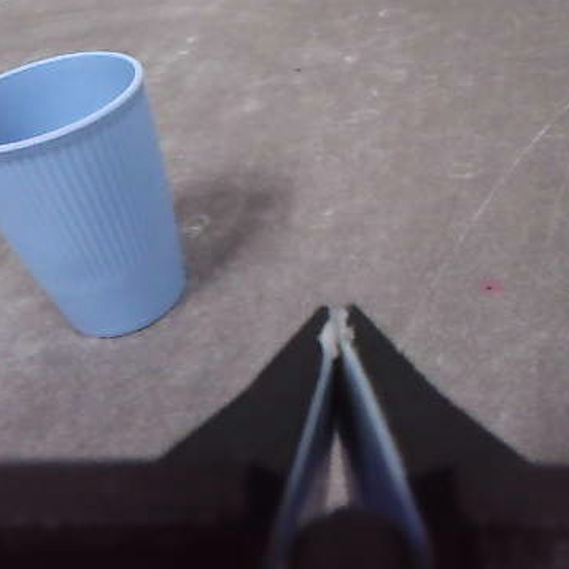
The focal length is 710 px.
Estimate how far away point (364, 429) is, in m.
0.096
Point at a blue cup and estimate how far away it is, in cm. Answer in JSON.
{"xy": [51, 143], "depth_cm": 25.4}
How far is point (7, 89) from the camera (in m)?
0.308
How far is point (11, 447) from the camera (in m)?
0.279
